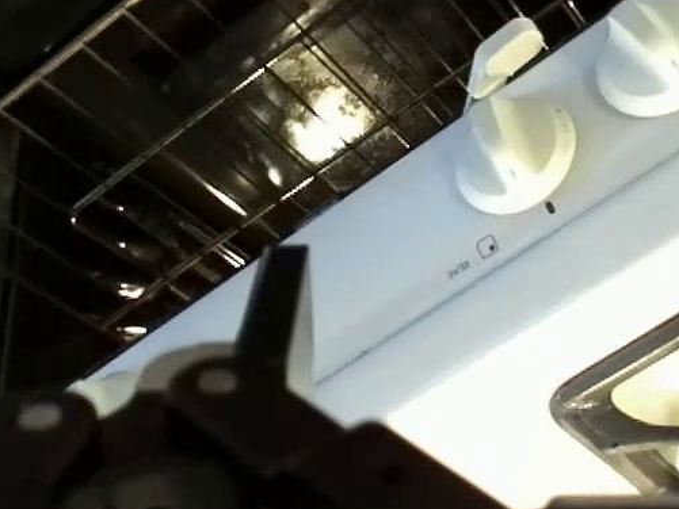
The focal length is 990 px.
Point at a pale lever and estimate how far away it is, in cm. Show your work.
Pixel: (507, 54)
Edge pixels: (466, 88), (535, 25)
Span in pixels = sqrt((535 - 466)^2 + (88 - 25)^2) = 93 px
Physical span: about 4.4 cm
Depth = focal length * physical span / span in pixels = 990 * 4.4 / 93 = 46.8 cm
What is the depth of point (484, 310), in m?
0.43
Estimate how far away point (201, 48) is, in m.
0.92
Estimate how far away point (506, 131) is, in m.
0.43
